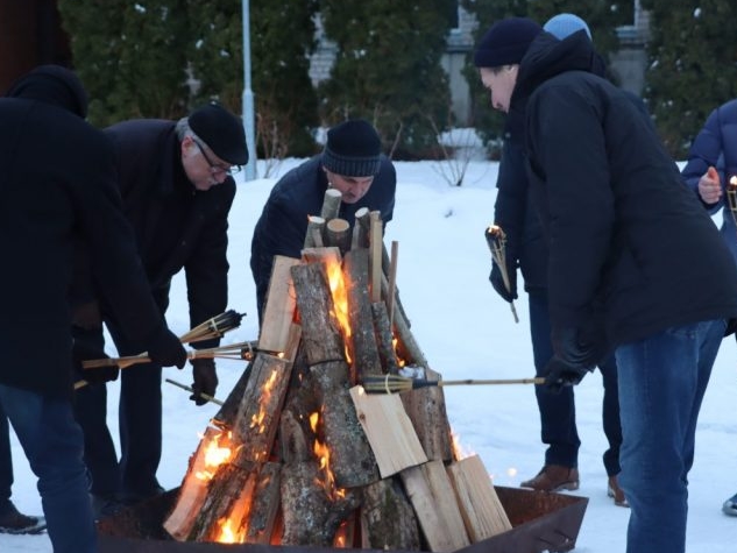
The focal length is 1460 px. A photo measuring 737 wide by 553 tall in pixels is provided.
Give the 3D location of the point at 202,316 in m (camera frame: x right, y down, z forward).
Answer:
(-0.71, 0.17, 6.22)

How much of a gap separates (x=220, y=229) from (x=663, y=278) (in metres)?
2.47

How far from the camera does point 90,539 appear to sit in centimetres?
478

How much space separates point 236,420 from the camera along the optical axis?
5.30 meters

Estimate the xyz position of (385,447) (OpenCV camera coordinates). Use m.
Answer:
(0.06, 0.60, 5.06)

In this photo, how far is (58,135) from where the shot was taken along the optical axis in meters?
4.57

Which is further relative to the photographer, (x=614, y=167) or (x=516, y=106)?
(x=516, y=106)

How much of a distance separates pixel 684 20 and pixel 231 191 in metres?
9.35

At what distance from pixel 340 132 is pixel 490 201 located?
579 cm

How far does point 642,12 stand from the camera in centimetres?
1770

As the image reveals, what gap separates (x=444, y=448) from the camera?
5270 mm

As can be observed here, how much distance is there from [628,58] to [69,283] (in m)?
13.5

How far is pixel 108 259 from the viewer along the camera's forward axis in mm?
4703

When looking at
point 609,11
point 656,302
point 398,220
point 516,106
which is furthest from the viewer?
point 609,11

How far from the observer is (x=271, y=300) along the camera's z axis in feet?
17.5

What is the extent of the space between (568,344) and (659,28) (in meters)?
11.1

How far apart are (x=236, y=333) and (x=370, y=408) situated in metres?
4.39

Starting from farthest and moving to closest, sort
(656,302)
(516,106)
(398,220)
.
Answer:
(398,220) → (516,106) → (656,302)

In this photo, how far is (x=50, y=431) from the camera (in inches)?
184

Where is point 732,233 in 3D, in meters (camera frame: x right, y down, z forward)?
(1.54, -0.18, 6.16)

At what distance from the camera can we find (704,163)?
20.5 ft

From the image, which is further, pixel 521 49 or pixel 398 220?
pixel 398 220

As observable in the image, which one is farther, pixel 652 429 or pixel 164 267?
pixel 164 267
